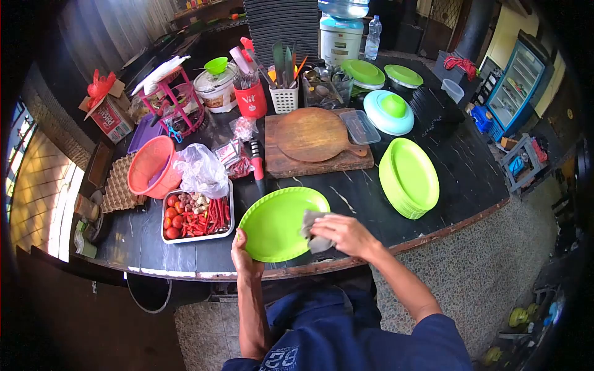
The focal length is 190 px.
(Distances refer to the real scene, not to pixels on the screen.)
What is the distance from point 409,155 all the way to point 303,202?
0.363 m

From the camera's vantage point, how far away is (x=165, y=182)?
1.905ft

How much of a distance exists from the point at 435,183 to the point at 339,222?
33.4 centimetres

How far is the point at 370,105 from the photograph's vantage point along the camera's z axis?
0.701 metres

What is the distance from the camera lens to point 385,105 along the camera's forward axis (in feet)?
2.166

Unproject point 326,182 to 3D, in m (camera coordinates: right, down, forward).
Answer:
(0.094, -0.007, 0.632)

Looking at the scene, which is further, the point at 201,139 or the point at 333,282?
the point at 201,139

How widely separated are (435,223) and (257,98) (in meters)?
0.824

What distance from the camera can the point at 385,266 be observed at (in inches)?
14.67

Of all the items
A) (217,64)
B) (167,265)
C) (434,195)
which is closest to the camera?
(434,195)

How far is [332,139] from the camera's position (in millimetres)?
646

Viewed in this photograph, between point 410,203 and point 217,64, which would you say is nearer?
point 410,203

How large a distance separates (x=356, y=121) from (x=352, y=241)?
49.2 centimetres

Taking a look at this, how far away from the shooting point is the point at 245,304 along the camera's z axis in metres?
0.353

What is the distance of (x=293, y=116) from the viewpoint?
704mm

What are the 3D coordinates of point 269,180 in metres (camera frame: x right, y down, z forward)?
(-0.096, -0.012, 0.612)

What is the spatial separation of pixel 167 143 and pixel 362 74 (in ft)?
3.053

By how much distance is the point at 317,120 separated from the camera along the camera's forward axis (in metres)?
0.690

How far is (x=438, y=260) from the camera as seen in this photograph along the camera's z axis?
1.193 meters

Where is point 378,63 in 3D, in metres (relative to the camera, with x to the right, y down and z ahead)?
(0.494, -0.751, 0.923)

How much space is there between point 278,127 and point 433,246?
1544 millimetres

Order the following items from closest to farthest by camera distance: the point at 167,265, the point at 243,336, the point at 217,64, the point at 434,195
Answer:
the point at 243,336, the point at 434,195, the point at 167,265, the point at 217,64

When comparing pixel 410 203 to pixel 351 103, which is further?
pixel 351 103
